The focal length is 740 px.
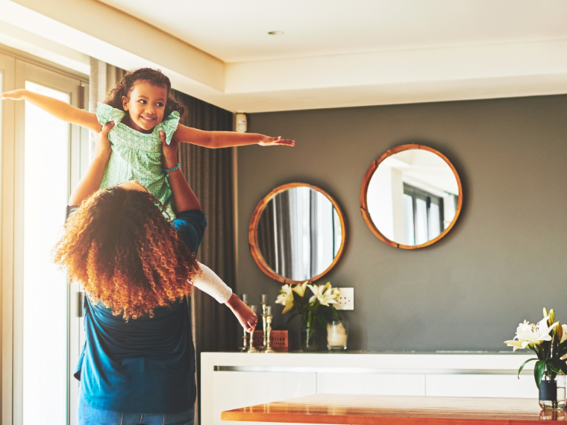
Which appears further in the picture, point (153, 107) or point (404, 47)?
point (404, 47)

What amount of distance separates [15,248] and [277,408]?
5.12ft

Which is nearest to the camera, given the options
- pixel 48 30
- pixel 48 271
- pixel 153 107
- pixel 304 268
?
pixel 153 107

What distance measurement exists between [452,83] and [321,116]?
88 cm

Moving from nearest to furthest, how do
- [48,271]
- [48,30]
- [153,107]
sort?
[153,107] → [48,30] → [48,271]

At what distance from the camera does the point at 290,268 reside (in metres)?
4.21

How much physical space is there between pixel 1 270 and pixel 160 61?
3.72 feet

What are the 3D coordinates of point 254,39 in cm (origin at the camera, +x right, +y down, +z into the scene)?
(-14, -82, 352)

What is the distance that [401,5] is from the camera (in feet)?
9.91

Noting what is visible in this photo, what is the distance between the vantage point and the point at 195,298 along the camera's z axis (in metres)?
3.94

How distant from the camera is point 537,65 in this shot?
3414 mm

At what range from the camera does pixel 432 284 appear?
3.96 meters

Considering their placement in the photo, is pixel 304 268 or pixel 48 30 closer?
pixel 48 30

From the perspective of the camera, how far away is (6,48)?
3.24 meters

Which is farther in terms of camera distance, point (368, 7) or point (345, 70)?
point (345, 70)

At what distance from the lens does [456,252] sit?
3.92 metres

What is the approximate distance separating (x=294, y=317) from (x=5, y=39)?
6.63ft

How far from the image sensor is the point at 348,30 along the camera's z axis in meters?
3.35

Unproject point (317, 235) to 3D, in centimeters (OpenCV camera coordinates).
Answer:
(19, 13, 417)

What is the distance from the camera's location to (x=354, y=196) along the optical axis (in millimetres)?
4129

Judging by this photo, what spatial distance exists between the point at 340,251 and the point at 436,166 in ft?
2.34

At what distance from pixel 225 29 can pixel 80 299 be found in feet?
4.67

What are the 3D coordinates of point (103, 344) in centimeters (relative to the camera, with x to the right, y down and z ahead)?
(-45, 33, 189)
